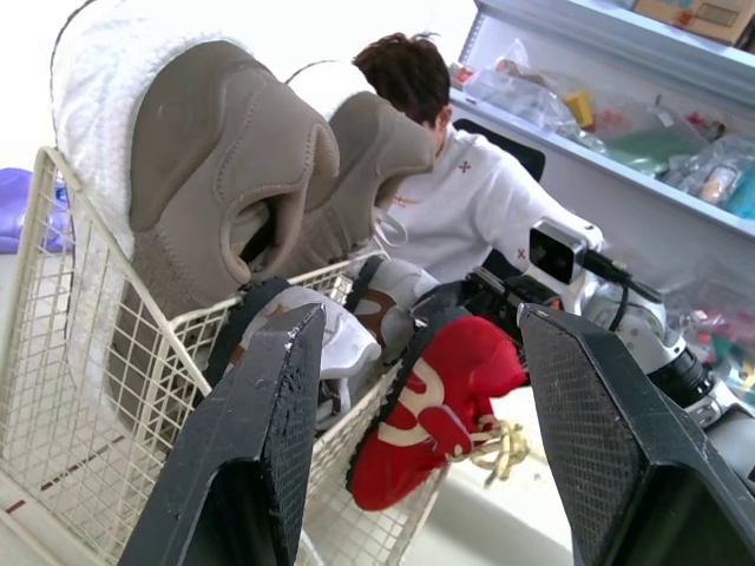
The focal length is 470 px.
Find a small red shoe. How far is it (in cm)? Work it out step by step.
Position in the image: (460, 364)
Edge pixels: (393, 390), (471, 450)
Span in the image = √((471 - 393)² + (450 - 390)²) = 98 px
Physical span ≈ 5.9 cm
Depth = focal length × physical span / span in the image = 470 × 5.9 / 98 = 28.3 cm
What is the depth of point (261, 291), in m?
0.229
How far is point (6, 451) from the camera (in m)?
0.293
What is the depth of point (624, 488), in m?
0.062
